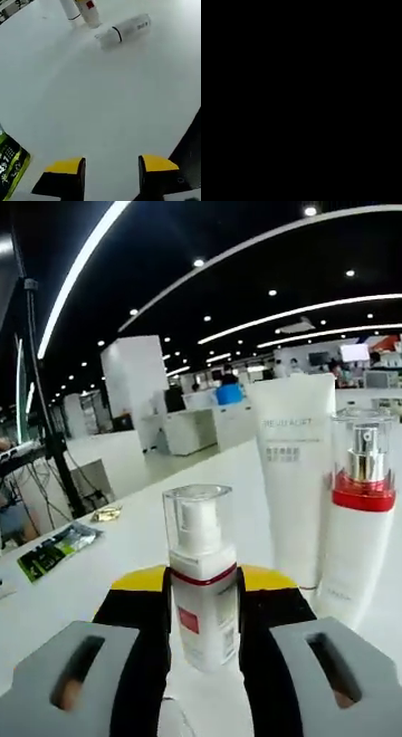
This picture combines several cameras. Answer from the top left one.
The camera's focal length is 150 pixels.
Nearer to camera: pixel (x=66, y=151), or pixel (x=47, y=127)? Pixel (x=66, y=151), it seems.
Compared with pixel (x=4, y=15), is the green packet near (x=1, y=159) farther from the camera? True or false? false
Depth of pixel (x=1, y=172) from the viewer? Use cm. It's 19.4 cm away.
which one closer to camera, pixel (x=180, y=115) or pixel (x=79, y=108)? Should be pixel (x=180, y=115).
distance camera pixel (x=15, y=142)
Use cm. Somewhere near 21.6 cm.
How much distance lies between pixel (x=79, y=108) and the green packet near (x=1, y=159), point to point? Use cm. Roughly 16.3 cm.
